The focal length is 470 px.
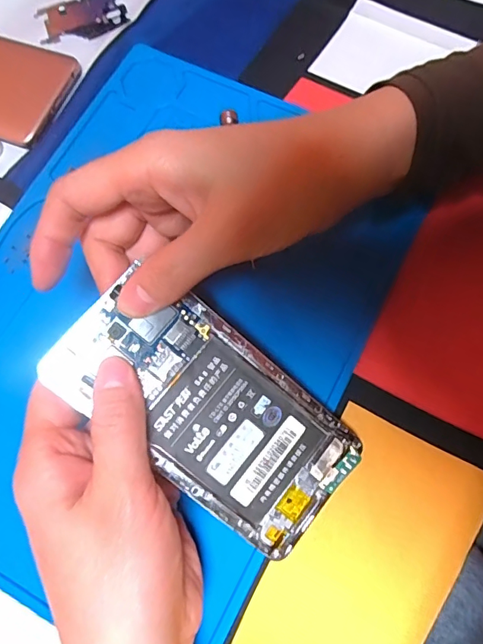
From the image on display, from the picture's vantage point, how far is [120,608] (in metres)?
0.160

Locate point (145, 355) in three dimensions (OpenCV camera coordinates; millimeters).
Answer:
(-43, 15, 208)

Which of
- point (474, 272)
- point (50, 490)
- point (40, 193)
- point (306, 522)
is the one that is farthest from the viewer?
point (40, 193)

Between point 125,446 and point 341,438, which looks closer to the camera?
point 125,446

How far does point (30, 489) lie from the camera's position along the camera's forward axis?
0.573 ft

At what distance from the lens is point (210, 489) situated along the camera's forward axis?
21.3 cm

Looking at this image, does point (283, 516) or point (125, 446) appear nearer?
point (125, 446)

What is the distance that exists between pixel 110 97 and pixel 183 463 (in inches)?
9.79

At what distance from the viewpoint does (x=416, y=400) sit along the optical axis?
24.9cm

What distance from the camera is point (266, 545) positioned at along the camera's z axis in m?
0.218

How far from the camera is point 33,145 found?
0.310m

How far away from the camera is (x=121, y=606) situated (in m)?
0.160

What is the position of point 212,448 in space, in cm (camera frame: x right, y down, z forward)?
(-1.3, 5.8, 21.5)

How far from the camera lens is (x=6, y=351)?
10.84 inches

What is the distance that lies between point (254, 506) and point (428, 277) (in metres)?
0.160

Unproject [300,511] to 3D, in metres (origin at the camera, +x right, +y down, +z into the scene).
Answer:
(0.028, 0.090, 0.220)

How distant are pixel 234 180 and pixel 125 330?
81mm

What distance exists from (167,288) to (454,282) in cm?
17.2

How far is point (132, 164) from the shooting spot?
0.184m

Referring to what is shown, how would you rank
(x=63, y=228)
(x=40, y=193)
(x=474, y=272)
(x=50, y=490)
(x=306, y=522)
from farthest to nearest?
(x=40, y=193) → (x=474, y=272) → (x=306, y=522) → (x=63, y=228) → (x=50, y=490)

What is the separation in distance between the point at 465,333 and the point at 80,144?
0.871 ft

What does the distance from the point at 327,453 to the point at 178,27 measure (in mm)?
308

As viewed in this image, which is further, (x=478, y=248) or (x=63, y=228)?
(x=478, y=248)
